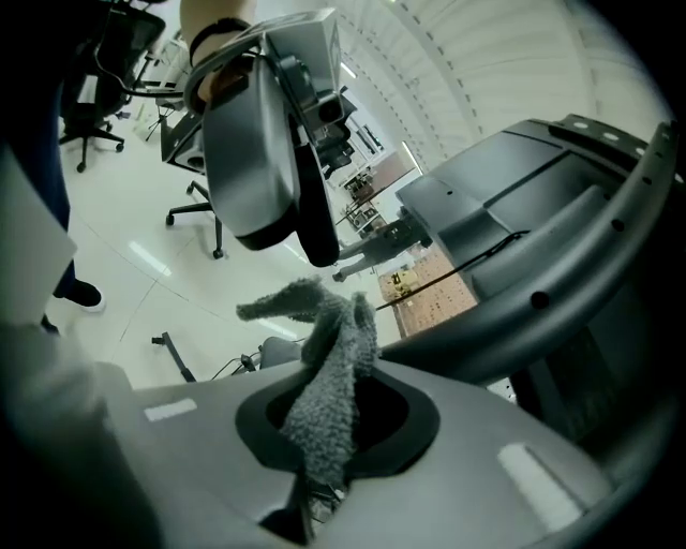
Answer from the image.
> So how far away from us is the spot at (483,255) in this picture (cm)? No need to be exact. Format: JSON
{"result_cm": 20}
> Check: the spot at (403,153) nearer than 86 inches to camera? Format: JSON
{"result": false}
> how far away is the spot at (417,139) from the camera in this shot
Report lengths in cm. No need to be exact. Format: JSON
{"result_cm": 341}
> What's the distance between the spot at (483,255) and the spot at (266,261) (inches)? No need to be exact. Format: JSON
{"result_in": 54}
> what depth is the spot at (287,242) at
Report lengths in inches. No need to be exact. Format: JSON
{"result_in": 65}
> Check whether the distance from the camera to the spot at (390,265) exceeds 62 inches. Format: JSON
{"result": true}
